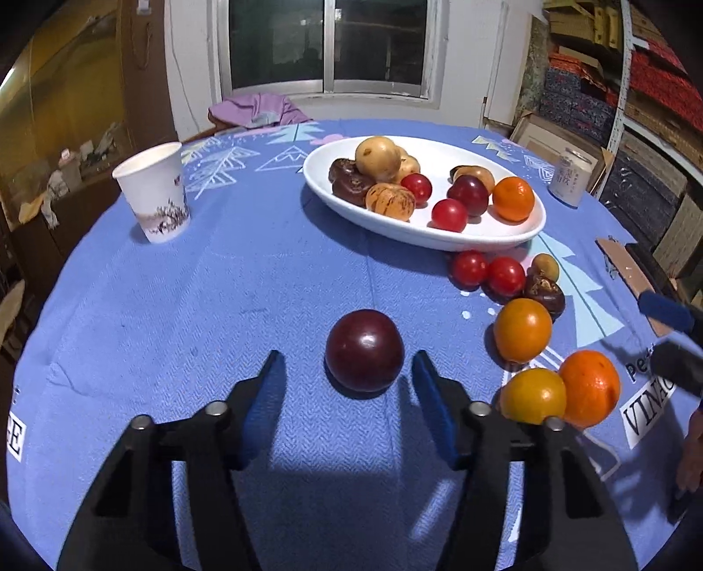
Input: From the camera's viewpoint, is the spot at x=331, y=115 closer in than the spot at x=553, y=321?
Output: No
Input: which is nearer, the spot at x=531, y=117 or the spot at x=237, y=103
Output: The nearer one is the spot at x=237, y=103.
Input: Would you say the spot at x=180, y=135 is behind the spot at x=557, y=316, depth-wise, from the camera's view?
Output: Yes
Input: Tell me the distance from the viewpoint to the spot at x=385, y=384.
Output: About 4.6 in.
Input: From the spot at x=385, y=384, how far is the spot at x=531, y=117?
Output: I'd say 67.7 in.
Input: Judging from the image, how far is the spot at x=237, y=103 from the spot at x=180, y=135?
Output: About 18.5 in.
